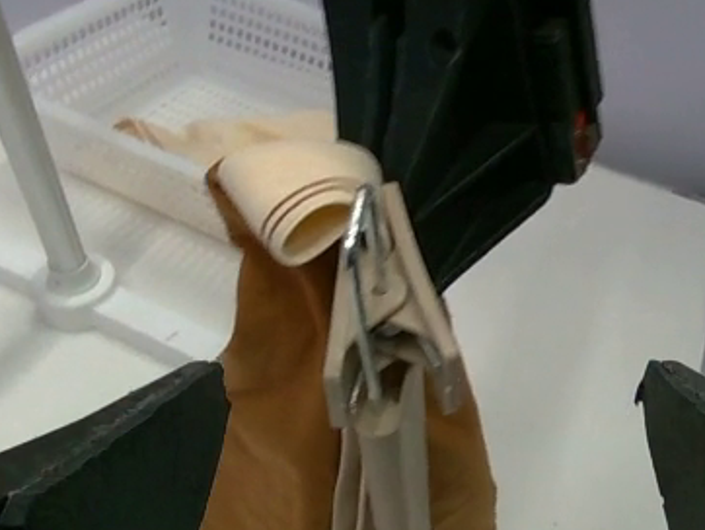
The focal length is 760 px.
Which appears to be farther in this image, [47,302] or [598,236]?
[598,236]

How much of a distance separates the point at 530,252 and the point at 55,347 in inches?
15.31

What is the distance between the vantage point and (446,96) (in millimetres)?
194

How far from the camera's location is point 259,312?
7.63 inches

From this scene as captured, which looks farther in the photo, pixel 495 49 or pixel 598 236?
pixel 598 236

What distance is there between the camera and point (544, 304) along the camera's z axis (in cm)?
62.7

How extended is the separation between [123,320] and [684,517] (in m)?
0.503

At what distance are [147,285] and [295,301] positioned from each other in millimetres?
450

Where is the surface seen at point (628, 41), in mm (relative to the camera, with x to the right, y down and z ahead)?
(273, -222, 733)

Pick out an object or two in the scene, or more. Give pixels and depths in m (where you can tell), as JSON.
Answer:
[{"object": "metal clip", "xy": [392, 340], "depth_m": 0.164}, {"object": "hanger", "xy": [396, 513]}, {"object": "white basket", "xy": [166, 36], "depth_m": 0.803}]

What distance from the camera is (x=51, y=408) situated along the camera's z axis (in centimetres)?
53.2

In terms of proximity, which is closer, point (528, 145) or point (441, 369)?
point (441, 369)

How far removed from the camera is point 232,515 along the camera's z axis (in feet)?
0.819

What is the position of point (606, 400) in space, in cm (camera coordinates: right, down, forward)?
(19.3, 10.3, 55.8)

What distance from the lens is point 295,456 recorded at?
0.691ft

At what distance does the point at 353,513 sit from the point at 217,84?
66.9cm

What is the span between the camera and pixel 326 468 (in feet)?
0.701

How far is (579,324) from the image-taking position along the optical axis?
2.011ft
